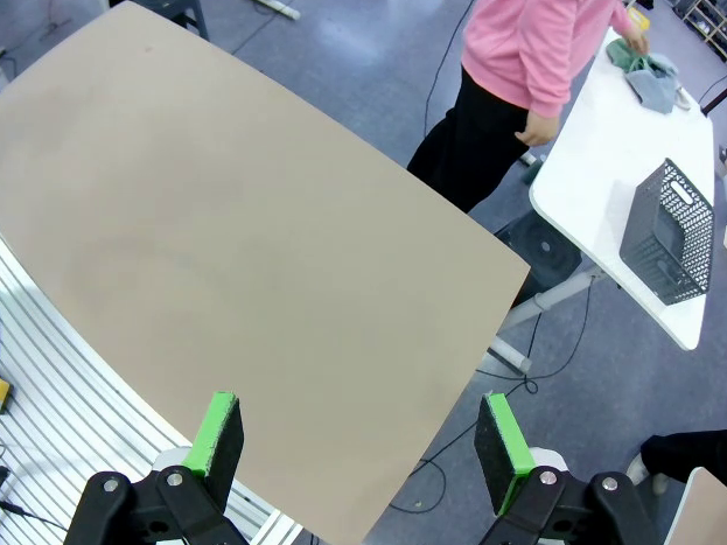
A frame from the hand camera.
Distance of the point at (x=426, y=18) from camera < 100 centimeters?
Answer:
nope
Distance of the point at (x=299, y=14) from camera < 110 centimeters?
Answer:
nope
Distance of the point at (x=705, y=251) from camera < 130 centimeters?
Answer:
yep
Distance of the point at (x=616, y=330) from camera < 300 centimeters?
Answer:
yep
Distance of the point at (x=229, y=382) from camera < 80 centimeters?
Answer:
yep
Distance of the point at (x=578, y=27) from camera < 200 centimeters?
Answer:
yep
